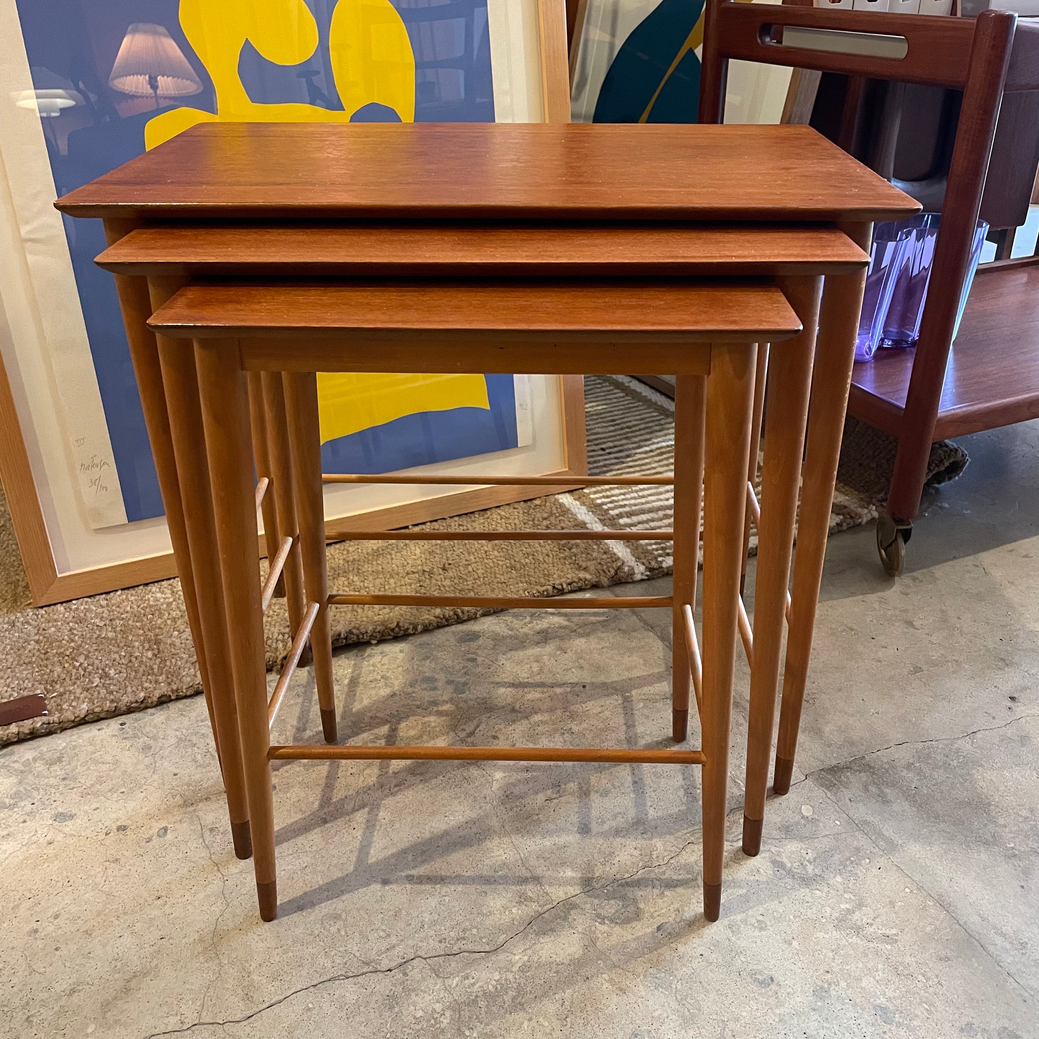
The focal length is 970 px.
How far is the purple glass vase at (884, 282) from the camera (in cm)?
164.8
